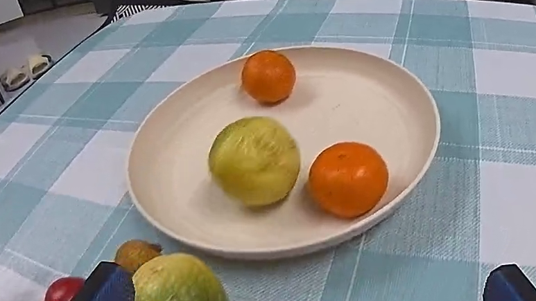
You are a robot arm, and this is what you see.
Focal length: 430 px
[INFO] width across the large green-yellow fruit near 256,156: 5 cm
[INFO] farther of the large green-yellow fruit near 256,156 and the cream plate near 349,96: The cream plate
